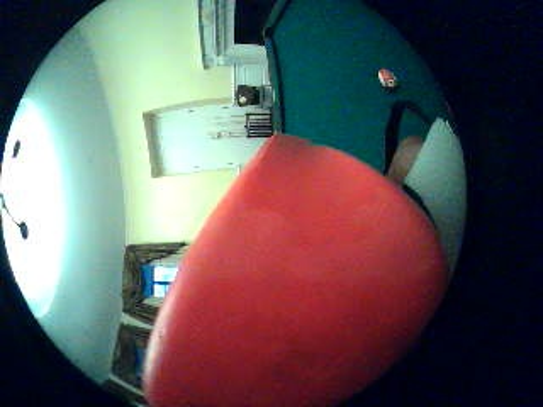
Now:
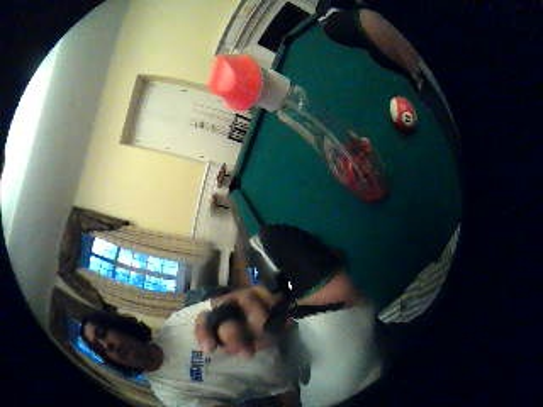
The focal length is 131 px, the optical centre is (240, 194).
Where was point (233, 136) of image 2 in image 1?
[251, 134]
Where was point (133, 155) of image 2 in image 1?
[167, 184]
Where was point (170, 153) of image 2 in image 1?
[200, 170]
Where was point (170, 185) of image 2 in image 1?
[211, 198]
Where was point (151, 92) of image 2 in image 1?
[162, 124]
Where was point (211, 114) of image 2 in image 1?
[223, 122]
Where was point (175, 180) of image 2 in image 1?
[214, 192]
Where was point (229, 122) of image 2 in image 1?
[243, 123]
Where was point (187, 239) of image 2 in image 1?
hidden
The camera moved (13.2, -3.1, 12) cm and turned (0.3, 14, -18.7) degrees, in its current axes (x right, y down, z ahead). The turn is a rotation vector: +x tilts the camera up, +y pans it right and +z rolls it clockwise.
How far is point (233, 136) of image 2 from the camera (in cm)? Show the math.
In image 1: (251, 134)
Lens distortion: small
With the camera's turn undone = (251, 134) rotated by (-0.3, -14, 18.7) degrees = (238, 137)
Disparity in x = 238 - 233 = 5 px, too small to triangulate
Estimated depth ≈ 253.0 cm
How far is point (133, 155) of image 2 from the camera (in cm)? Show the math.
In image 1: (167, 184)
Lens distortion: too large to triangulate
Estimated depth ≈ 211.7 cm
